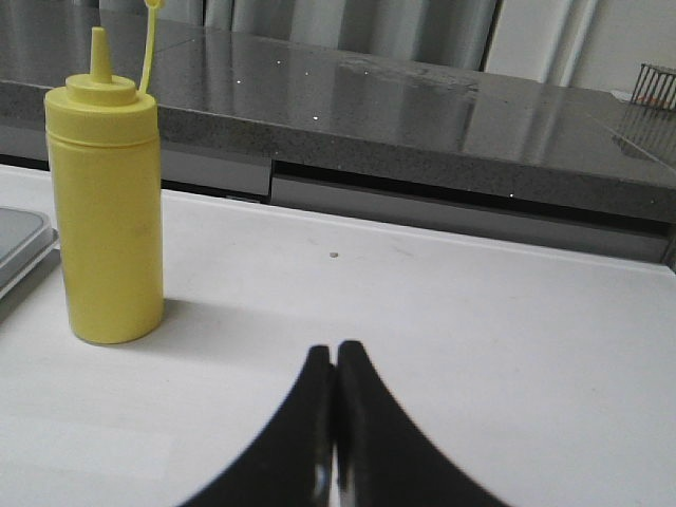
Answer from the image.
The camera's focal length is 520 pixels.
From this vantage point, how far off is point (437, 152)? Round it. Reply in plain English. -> In camera coordinates, point (437, 152) has a depth of 0.54 meters.
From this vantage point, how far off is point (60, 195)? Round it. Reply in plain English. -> In camera coordinates, point (60, 195) has a depth of 0.31 meters.
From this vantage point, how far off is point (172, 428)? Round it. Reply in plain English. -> In camera coordinates, point (172, 428) has a depth of 0.31 meters.
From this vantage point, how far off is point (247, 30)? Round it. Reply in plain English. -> In camera coordinates, point (247, 30) has a depth of 1.10 meters.
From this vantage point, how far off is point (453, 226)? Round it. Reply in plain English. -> In camera coordinates, point (453, 226) has a depth of 0.60 meters.
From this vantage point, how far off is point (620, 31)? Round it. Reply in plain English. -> In camera coordinates, point (620, 31) has a depth of 1.04 meters.
